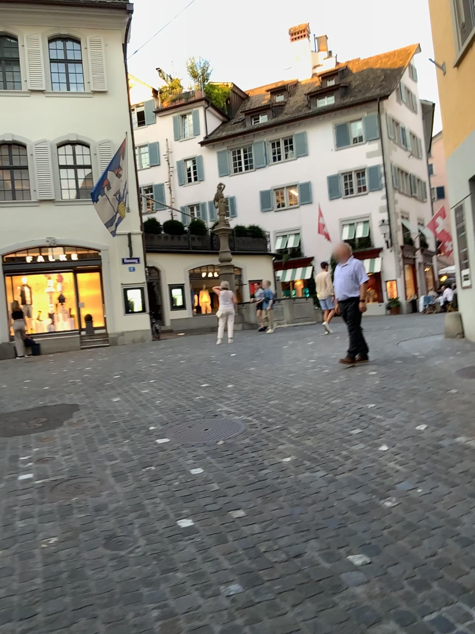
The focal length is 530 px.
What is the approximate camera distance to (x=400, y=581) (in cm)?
231

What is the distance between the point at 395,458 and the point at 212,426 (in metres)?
1.73

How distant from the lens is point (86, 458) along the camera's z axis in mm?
4117

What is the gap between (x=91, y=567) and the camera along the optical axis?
2.53 meters

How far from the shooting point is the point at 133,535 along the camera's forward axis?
2818 mm

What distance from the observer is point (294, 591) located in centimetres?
229

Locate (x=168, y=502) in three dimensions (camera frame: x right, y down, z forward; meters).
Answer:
(-0.41, 1.16, 3.19)

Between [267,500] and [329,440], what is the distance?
1123 mm

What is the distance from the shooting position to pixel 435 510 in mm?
2916

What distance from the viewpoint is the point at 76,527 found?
2.94 metres

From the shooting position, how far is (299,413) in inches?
195

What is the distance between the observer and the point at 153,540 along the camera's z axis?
2.76m

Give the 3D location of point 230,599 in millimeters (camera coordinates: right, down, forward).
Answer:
(-27, 1234, 2254)

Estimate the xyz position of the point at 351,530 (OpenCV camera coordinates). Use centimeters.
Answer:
(60, 115, 276)
